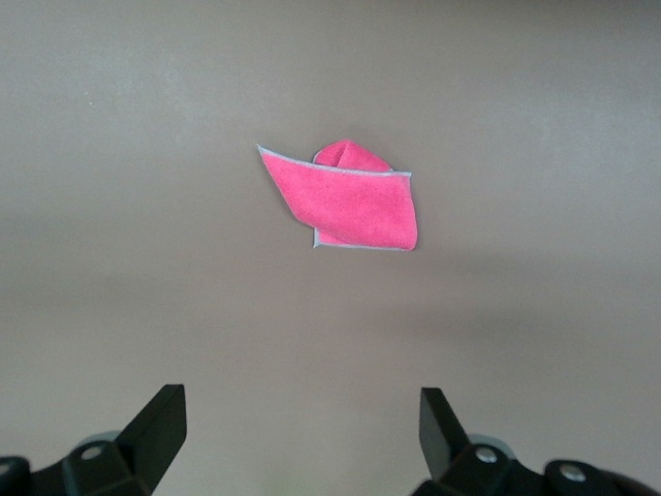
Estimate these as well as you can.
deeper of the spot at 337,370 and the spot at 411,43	The spot at 337,370
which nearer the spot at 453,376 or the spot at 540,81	The spot at 540,81
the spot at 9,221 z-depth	0.545 metres
